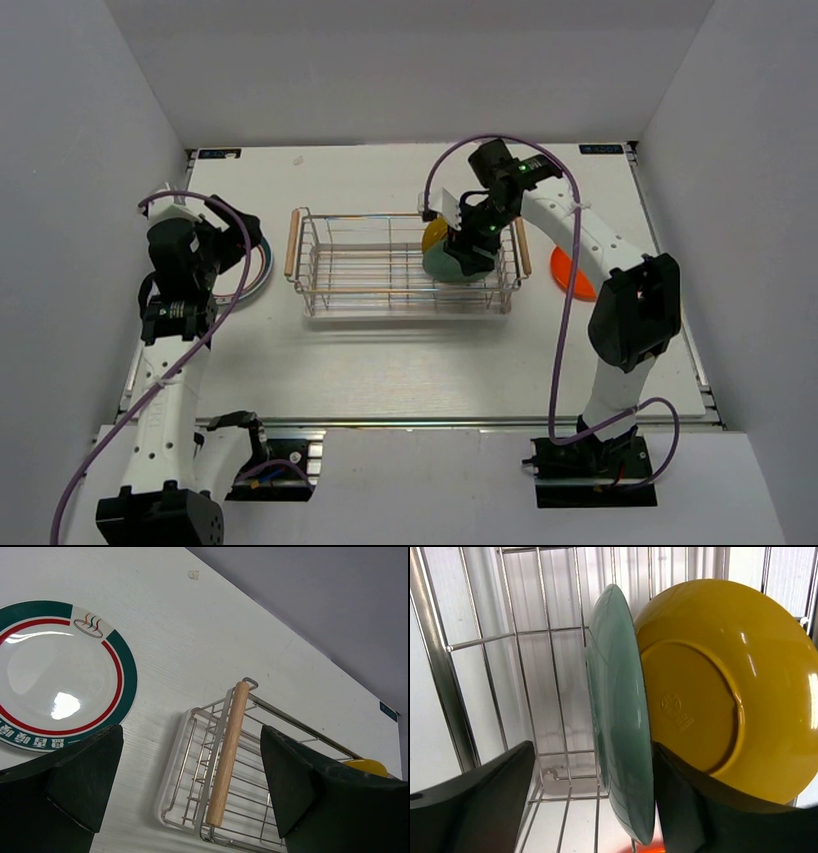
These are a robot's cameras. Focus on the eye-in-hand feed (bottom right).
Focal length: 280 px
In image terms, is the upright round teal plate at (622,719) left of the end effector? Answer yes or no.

No.

